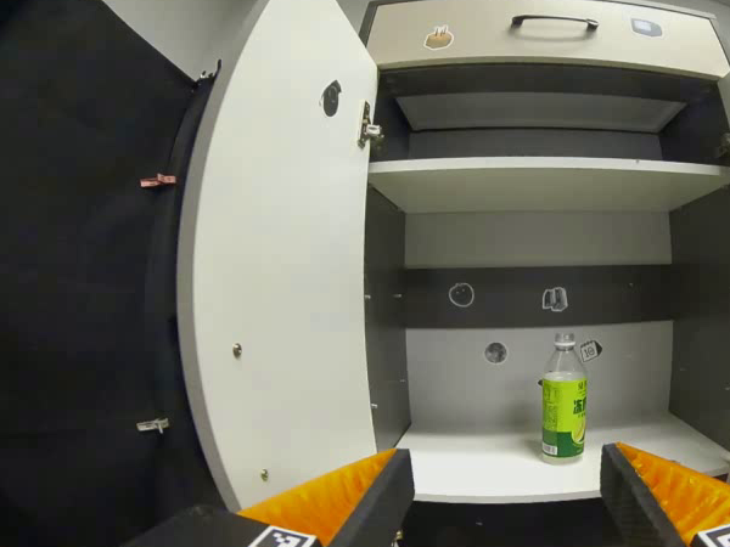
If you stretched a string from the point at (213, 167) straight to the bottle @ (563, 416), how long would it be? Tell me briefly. roughly 19.8 inches
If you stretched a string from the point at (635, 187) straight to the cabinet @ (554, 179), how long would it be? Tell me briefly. roughly 5.1 inches
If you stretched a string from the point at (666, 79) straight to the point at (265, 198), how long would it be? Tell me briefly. roughly 21.0 inches
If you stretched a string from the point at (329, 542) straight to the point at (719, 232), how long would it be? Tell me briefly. roughly 23.5 inches
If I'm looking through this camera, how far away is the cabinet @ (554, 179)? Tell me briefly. About 17.6 inches from the camera.
